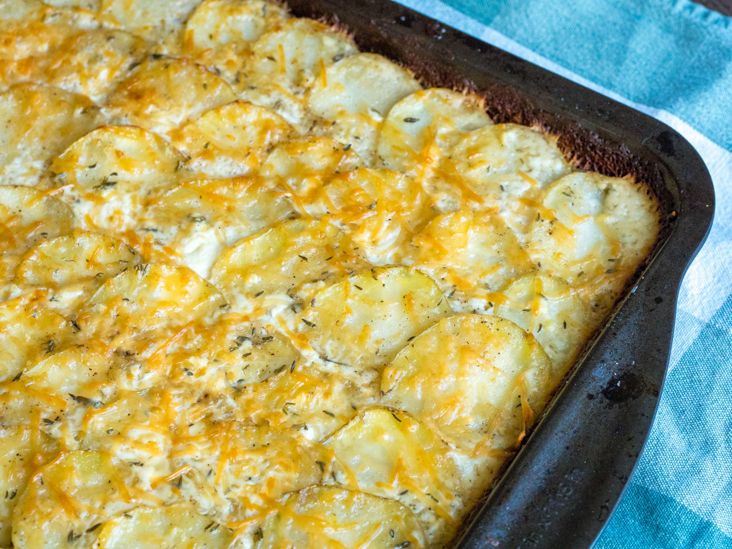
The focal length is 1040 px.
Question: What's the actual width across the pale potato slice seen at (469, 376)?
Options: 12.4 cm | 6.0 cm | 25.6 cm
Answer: 6.0 cm

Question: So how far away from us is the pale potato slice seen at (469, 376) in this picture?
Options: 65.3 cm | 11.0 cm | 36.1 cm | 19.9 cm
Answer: 36.1 cm

